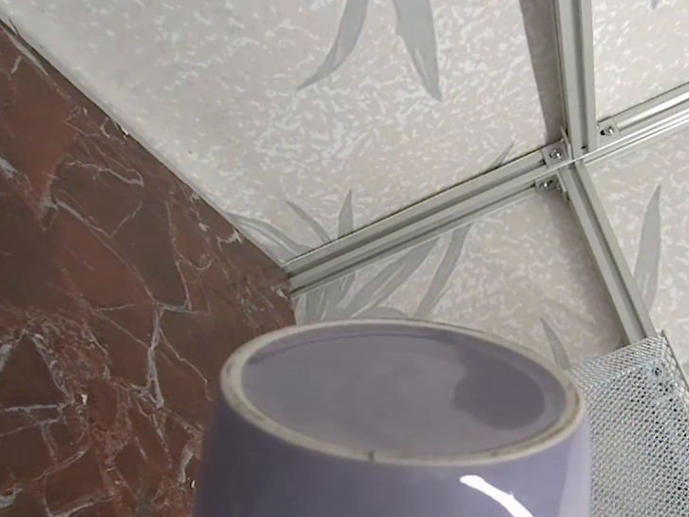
For the surface at [589, 179] and the surface at [167, 346], how much farther from the camera is the first? I need it in inches. Digits only.
9.8
For this image, determine the depth of the surface at [419, 172]. I need it in inches. Digits only.
30.4
Which is farther out, the surface at [625, 465] or the surface at [136, 446]?
surface at [625, 465]
